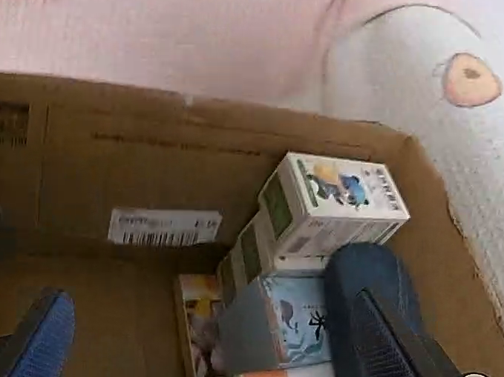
Wider than 3 cm? I mean the cardboard box seen at 324,202.
=> Yes
How far into the scene is the cardboard box seen at 324,202, counting from the camera? A rough figure will do. Tell me briefly.
=> Maybe 26 cm.
